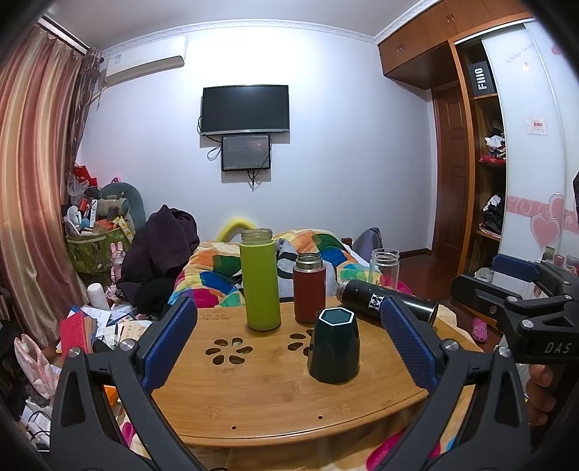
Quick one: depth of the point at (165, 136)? 158.3 cm
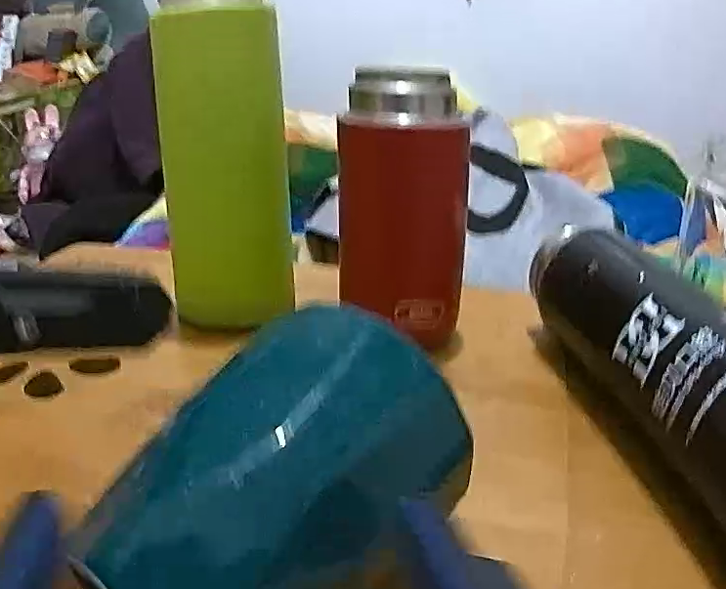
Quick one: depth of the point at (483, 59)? 166.2 cm
